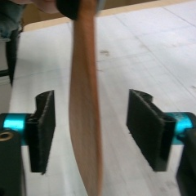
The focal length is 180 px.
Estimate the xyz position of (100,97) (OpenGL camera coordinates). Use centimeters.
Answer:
(0.2, 0.1, -25.4)

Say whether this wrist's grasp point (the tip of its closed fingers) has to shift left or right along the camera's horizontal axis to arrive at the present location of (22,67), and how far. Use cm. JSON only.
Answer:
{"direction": "left", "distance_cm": 13.4}

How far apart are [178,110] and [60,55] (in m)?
0.221

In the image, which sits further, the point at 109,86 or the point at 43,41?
the point at 43,41

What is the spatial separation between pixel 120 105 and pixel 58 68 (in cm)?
13.4

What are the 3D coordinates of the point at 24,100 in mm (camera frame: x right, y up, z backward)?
(-109, -4, -252)

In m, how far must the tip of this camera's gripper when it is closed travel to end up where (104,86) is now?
0.161

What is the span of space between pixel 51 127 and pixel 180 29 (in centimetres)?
39.0

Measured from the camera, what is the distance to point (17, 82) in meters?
0.283

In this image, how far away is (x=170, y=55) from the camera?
324 millimetres

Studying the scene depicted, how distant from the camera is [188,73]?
28.7 cm

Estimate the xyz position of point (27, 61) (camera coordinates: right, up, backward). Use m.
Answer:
(-0.137, 0.070, -0.328)

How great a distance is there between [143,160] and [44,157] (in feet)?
0.451

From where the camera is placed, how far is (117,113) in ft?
0.764

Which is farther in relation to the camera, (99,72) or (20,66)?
(20,66)

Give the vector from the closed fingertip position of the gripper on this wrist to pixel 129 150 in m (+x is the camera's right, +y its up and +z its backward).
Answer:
(0.040, -0.050, -0.083)

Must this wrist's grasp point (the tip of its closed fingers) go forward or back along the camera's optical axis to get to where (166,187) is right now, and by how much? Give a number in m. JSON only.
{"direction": "forward", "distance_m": 0.057}

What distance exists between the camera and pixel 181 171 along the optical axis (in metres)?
0.077

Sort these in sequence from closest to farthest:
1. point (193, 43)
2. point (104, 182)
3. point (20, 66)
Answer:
1. point (104, 182)
2. point (20, 66)
3. point (193, 43)

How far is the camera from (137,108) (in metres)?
0.099

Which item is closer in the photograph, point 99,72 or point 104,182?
point 104,182

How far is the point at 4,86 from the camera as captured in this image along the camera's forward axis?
1289mm

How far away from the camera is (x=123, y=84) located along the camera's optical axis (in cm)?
27.2

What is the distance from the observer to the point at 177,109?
0.237 metres

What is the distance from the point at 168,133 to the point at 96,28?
0.384m

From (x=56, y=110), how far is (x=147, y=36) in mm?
252

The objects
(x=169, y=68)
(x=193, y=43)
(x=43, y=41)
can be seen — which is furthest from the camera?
(x=43, y=41)
